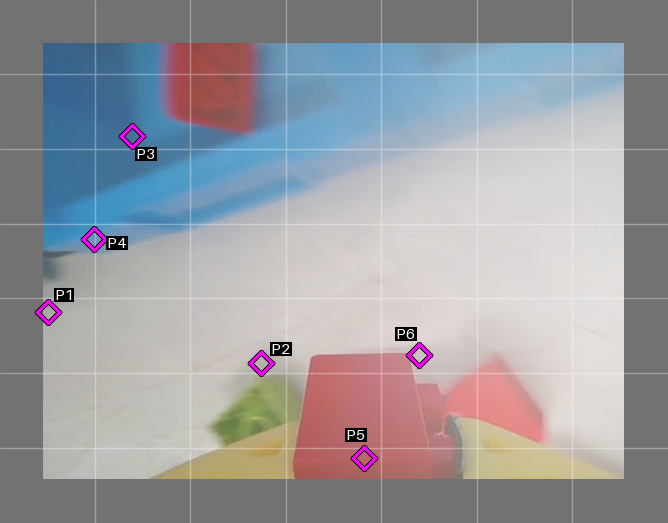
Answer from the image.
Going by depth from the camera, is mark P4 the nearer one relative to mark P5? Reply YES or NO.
NO
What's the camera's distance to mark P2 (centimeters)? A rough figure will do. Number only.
24
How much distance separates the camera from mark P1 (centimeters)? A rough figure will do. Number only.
29
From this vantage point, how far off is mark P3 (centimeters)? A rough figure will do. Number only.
27
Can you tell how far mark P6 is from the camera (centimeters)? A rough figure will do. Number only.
21
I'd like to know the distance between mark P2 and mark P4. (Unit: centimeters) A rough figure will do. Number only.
9
